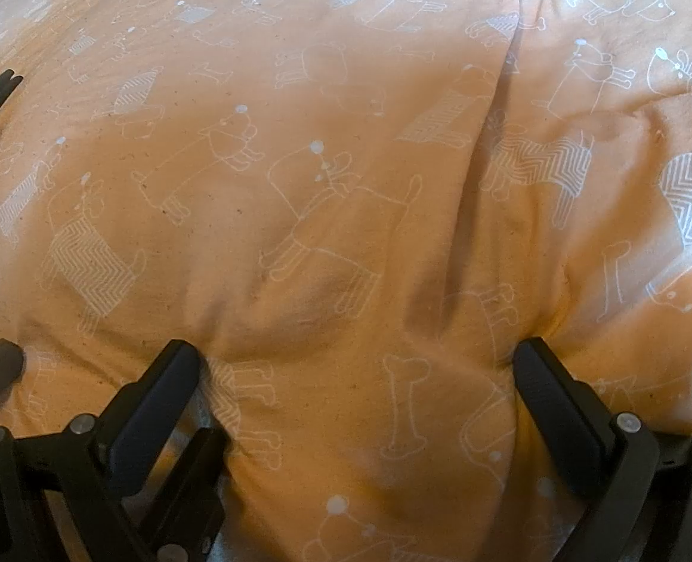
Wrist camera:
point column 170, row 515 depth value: 2.7 in
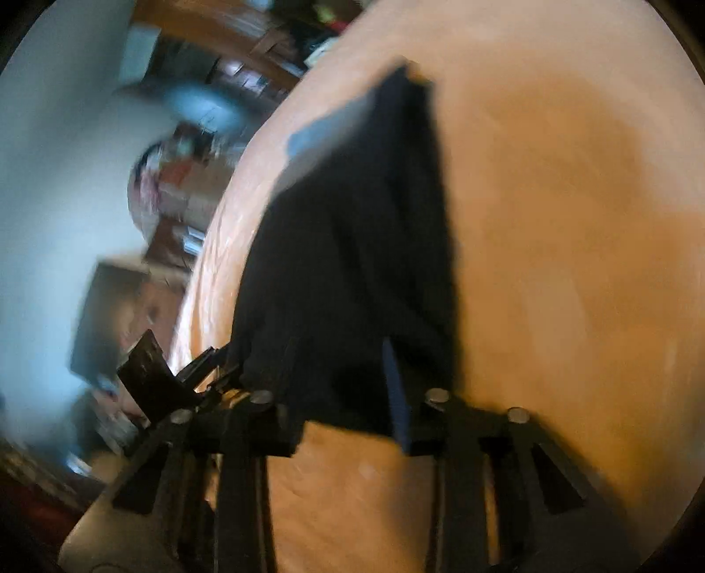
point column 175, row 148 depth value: 65.9 in
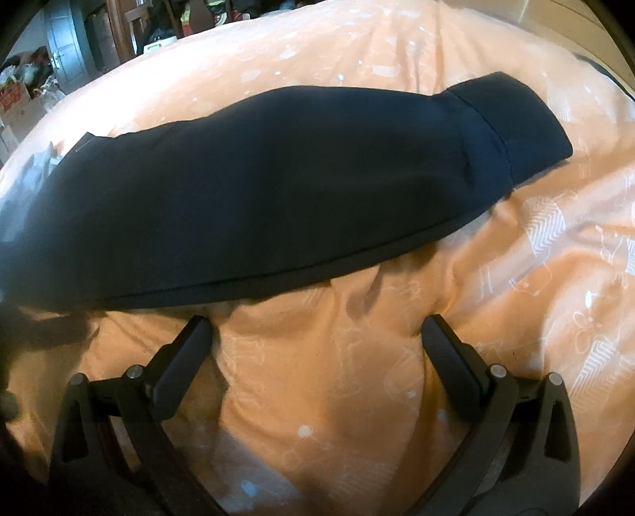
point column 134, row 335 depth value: 3.9 in
